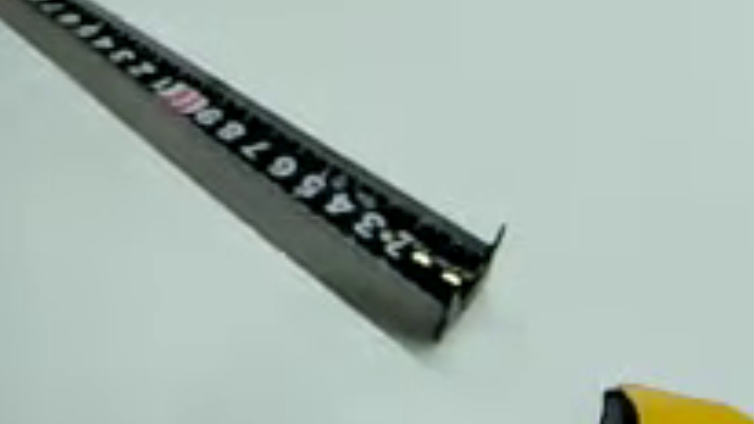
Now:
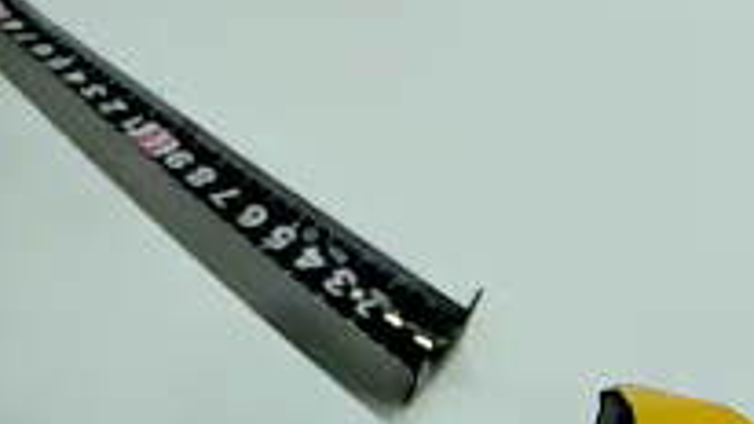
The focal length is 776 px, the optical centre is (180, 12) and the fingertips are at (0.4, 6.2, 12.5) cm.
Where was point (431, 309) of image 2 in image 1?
[457, 248]
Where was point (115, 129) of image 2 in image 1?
[145, 90]
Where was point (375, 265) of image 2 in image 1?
[402, 208]
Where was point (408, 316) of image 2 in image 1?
[436, 254]
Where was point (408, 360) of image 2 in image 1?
[438, 294]
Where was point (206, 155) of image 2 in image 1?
[234, 111]
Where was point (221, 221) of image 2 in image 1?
[253, 171]
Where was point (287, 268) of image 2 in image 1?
[319, 213]
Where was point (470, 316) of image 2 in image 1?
[494, 253]
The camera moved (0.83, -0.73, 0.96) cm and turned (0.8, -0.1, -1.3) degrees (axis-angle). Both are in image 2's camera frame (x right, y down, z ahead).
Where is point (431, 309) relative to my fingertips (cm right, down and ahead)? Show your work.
Same point in image 1: (457, 248)
Lens distortion: too large to triangulate
Estimated depth ≈ 16.4 cm
Right of the camera ≈ 5.8 cm
Down from the camera ≈ 6.9 cm
Offset = (right, down, depth) - fingertips = (5.8, 6.9, 16.4) - (0.4, 6.2, 12.5) = (5.4, 0.7, 3.9) cm
Is that point where the fingertips would close? no
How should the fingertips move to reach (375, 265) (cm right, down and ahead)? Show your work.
Same point in image 1: (402, 208)
Lens distortion: too large to triangulate
Estimated depth ≈ 17.7 cm
Right of the camera ≈ 4.7 cm
Down from the camera ≈ 6.1 cm
Offset = (right, down, depth) - fingertips = (4.7, 6.1, 17.7) - (0.4, 6.2, 12.5) = (4.3, -0.1, 5.2) cm
Is that point where the fingertips would close? no
